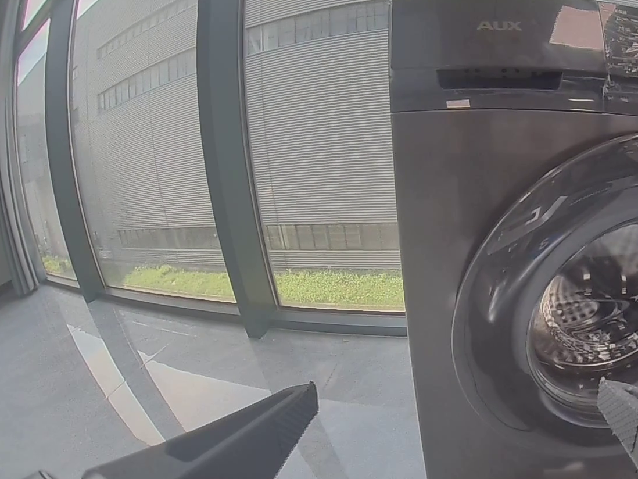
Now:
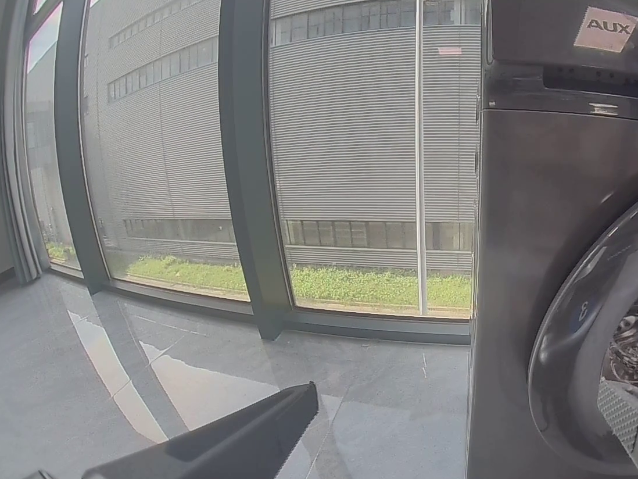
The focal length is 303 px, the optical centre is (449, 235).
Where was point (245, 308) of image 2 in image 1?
[233, 309]
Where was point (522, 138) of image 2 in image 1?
[430, 137]
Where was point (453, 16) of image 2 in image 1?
hidden
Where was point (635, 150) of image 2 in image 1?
[542, 139]
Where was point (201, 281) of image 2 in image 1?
[192, 284]
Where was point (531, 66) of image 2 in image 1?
[433, 69]
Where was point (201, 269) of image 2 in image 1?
[197, 277]
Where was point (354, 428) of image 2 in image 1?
[333, 419]
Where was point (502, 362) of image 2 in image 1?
[437, 346]
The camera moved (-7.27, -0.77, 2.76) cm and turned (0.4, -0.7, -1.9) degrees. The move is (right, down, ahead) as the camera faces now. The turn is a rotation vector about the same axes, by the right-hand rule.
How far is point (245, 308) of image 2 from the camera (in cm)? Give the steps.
Match in image 1: (233, 309)
Lens distortion: too large to triangulate
Depth ≈ 105.1 cm
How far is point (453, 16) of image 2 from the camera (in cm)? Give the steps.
Match in image 1: hidden, so can't triangulate
Depth ≈ 73.2 cm
